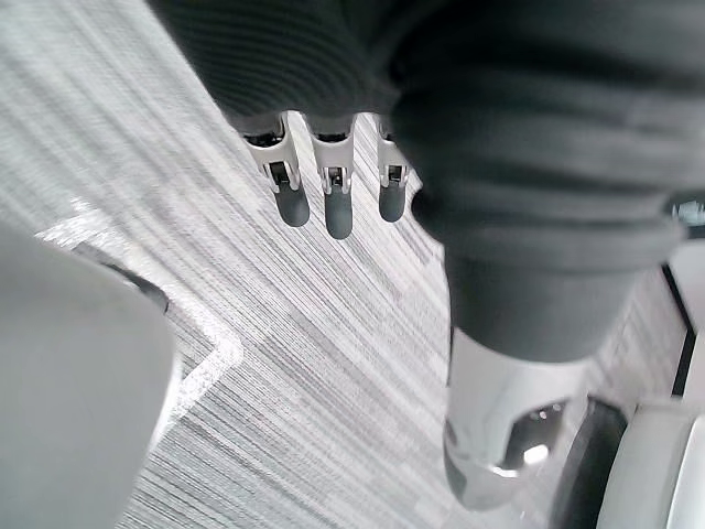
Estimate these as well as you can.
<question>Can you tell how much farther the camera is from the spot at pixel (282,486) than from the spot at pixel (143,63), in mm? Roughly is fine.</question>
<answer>I'd say 99 mm.</answer>
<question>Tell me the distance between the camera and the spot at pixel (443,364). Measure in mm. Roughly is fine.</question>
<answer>Maybe 795 mm.</answer>
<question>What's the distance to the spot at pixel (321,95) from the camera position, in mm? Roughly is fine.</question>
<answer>77 mm.</answer>
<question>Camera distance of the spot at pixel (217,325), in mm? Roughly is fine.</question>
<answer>Looks like 518 mm.</answer>
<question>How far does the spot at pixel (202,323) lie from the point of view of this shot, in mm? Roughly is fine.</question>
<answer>It's 506 mm away.</answer>
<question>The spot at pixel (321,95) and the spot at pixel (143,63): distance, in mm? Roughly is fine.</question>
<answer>About 556 mm apart.</answer>
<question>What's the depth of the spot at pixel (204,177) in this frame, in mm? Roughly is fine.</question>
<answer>Around 511 mm.</answer>
